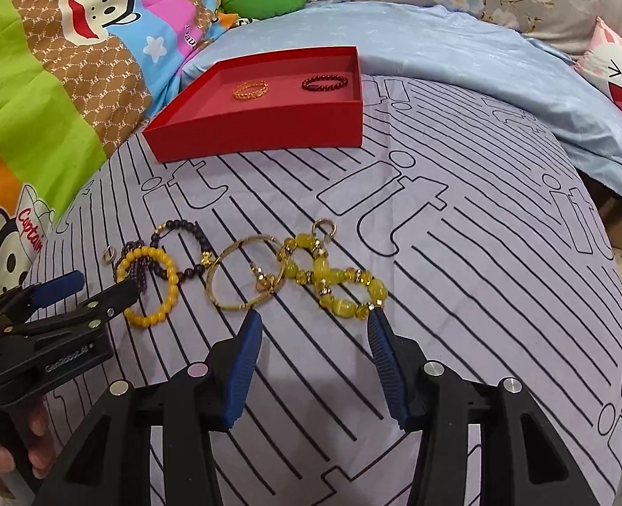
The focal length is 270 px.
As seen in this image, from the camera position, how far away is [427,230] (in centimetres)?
18.9

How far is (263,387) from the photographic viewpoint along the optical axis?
0.472 ft

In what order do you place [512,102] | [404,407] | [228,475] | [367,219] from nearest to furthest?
[404,407] < [228,475] < [367,219] < [512,102]

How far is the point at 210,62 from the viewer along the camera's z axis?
429 millimetres

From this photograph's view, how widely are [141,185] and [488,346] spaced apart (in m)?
0.35

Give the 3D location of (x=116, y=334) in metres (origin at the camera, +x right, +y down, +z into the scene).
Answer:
(-0.150, 0.063, 0.169)

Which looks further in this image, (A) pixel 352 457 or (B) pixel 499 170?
(B) pixel 499 170

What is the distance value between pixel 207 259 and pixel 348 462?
163 millimetres

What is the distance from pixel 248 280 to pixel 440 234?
0.461 ft

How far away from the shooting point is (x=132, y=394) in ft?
0.21

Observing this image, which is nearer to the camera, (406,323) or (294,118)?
(406,323)

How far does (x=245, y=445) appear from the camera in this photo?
0.12 meters

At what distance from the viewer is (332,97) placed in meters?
0.33

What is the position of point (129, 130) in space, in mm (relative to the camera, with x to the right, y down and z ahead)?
(-313, -208, 365)

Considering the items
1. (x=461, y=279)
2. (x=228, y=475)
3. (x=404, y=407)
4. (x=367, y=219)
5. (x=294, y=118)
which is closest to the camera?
(x=404, y=407)

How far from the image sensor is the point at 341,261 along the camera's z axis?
18.4cm

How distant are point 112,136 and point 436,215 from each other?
1.548 ft

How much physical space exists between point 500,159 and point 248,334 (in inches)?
11.24

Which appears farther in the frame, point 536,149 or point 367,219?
point 536,149

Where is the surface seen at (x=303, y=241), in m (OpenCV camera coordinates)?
(-0.005, -0.008, 0.193)

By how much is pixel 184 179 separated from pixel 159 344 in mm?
171

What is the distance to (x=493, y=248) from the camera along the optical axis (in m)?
0.17

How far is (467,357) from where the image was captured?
0.444 ft
